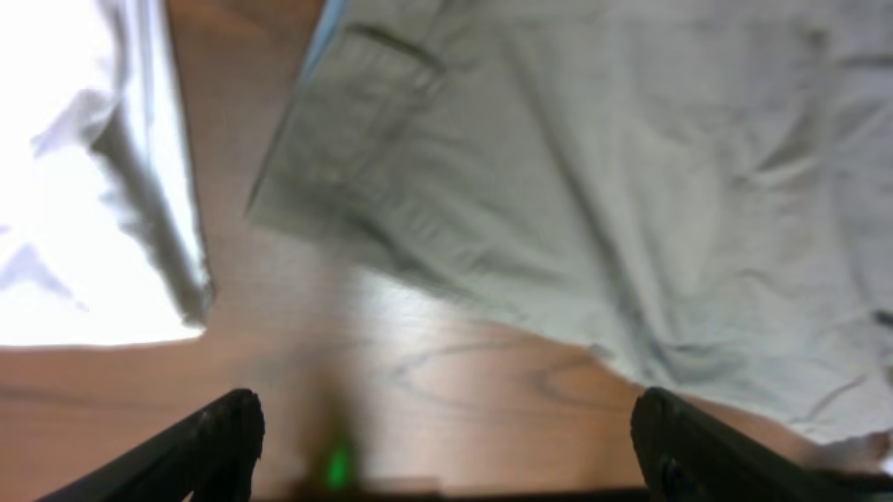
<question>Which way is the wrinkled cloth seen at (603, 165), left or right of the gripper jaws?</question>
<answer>Confirmed: right.</answer>
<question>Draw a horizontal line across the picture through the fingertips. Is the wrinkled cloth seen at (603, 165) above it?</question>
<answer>Yes.</answer>
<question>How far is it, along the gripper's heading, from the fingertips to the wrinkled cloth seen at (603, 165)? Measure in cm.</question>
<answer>18.7 cm along the approach axis.</answer>
